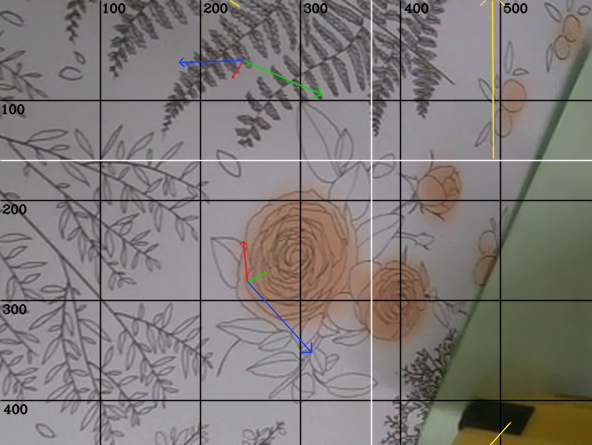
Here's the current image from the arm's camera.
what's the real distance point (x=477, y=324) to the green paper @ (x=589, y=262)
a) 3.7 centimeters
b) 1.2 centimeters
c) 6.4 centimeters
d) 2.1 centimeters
c) 6.4 centimeters
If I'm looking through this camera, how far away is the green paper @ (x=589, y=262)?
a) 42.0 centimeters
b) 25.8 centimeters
b) 25.8 centimeters
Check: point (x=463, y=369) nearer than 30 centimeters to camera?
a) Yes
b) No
a) Yes
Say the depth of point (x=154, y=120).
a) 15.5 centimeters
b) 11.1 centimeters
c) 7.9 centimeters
a) 15.5 centimeters
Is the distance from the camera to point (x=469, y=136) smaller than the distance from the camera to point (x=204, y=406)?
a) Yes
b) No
b) No
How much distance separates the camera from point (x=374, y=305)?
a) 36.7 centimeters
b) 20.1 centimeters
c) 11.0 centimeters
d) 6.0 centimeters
b) 20.1 centimeters
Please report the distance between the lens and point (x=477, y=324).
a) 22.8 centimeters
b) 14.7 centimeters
a) 22.8 centimeters
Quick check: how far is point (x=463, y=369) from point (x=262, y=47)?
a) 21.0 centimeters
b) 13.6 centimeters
b) 13.6 centimeters
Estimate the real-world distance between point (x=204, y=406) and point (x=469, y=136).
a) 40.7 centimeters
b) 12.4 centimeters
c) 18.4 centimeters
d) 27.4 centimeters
b) 12.4 centimeters
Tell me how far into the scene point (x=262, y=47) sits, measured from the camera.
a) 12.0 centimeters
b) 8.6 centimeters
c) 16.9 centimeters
c) 16.9 centimeters
